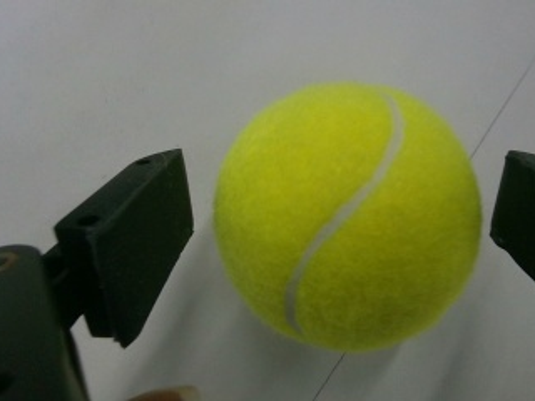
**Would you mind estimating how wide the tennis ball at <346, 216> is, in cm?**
5.6 centimetres

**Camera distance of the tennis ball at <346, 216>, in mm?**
64 millimetres

